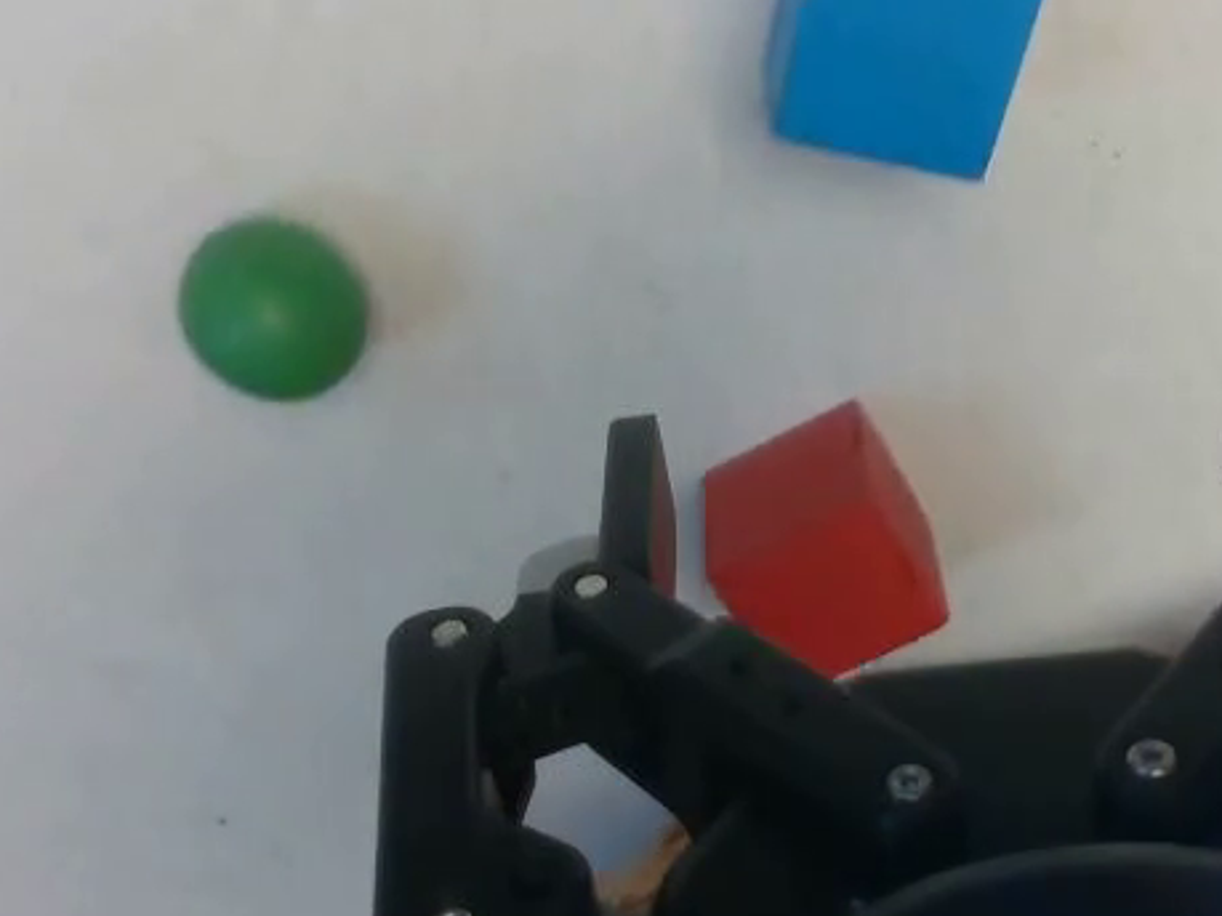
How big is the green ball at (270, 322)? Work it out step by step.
Physical span ≈ 4.1 cm
Opposite edges: (248, 389), (302, 228)
Apparent span = √((302 - 248)² + (389 - 228)²) = 170 px
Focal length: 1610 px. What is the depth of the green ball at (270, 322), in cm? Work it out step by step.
Depth = focal length · physical span / apparent span = 1610 · 4.1 / 170 = 38.8 cm
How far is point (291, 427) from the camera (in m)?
0.44
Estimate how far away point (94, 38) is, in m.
0.38
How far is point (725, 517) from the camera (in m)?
0.43
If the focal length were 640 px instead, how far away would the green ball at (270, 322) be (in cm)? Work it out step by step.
Depth = focal length · physical span / apparent span = 640 · 4.1 / 170 = 15.4 cm
